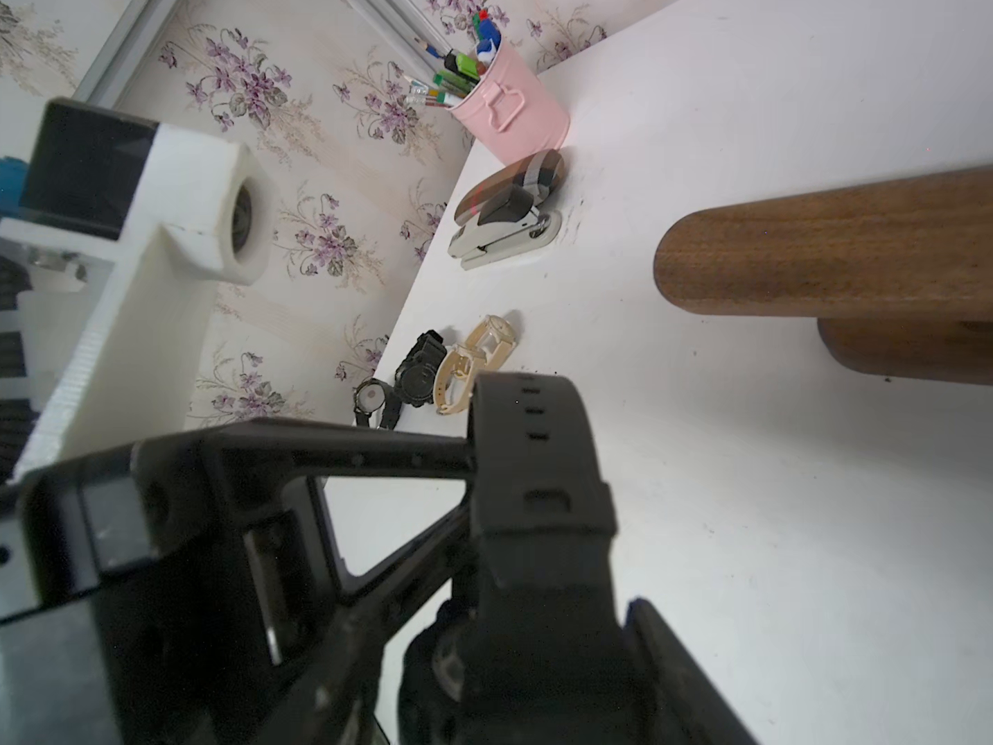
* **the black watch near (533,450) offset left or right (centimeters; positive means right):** +0.7
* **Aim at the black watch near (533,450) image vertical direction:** up
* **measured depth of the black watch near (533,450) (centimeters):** 9.2
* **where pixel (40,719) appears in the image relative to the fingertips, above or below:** below
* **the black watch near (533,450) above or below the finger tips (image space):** above
